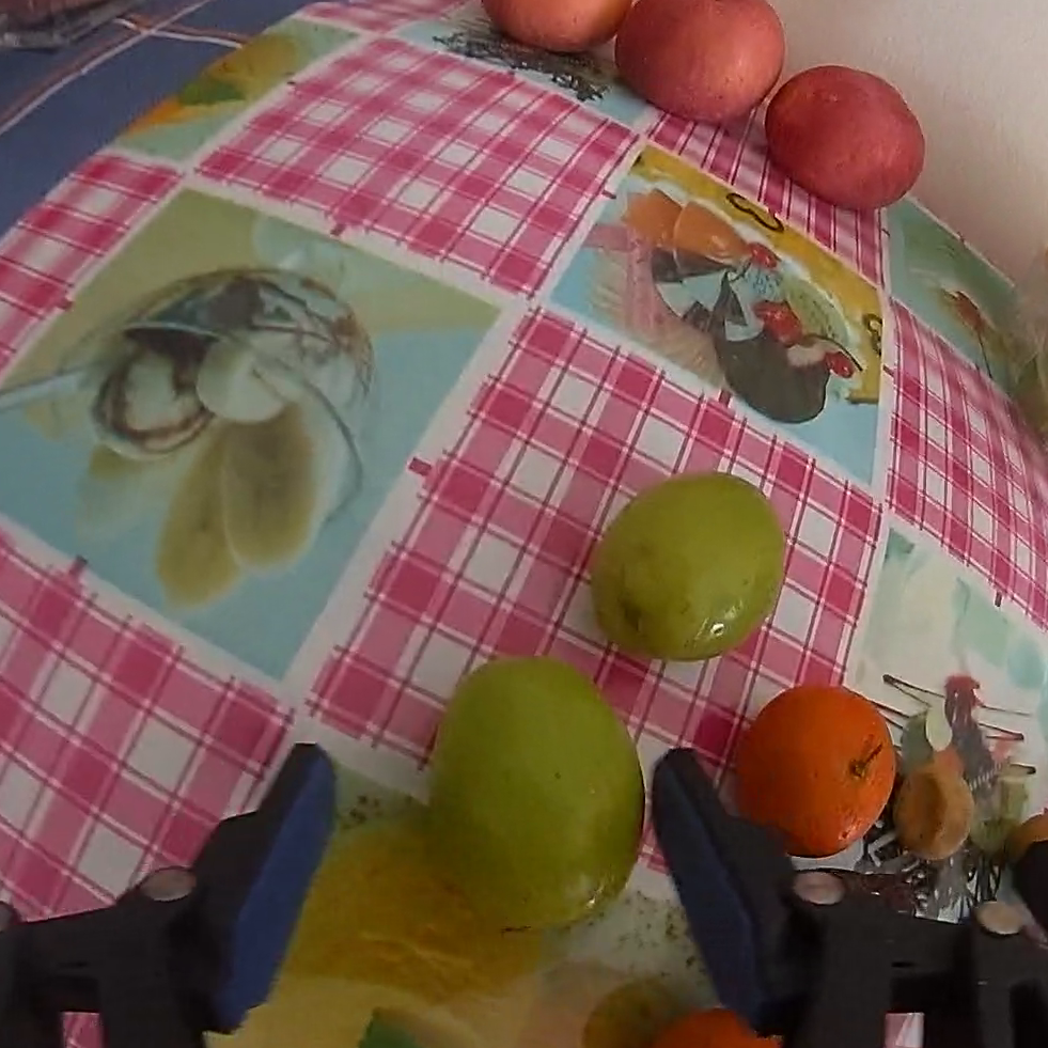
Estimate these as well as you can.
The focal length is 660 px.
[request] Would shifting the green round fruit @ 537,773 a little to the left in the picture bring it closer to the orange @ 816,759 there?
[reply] no
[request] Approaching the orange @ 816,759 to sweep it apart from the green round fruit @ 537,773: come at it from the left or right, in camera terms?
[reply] left
